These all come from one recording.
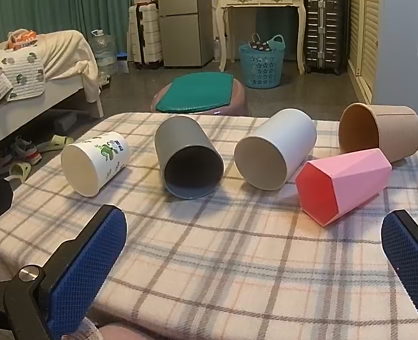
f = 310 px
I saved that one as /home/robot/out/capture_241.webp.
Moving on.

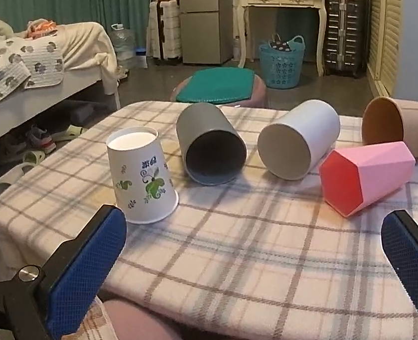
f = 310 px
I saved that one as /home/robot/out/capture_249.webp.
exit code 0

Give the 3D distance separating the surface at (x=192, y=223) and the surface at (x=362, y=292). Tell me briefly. 17 cm or so.
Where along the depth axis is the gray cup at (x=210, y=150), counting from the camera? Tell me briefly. Maybe 40 cm.
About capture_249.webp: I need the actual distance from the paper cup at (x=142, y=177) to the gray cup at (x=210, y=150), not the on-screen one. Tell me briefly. ~13 cm
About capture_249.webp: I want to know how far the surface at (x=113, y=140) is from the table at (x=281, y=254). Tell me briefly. Roughly 19 cm in a straight line.
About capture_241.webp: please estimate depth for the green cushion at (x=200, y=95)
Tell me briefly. 80 cm or so.
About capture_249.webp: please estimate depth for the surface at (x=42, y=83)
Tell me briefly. It's 132 cm away.
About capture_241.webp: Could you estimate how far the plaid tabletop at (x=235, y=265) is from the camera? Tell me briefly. I'd estimate 28 cm.
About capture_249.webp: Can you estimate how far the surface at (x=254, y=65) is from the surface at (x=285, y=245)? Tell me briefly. About 265 cm apart.
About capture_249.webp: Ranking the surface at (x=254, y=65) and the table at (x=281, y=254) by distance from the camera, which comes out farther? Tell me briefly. It would be the surface at (x=254, y=65).
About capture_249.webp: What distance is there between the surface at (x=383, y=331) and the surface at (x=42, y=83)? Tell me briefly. Just about 158 cm.
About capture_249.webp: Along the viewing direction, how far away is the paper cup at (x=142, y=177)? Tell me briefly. Around 29 cm.
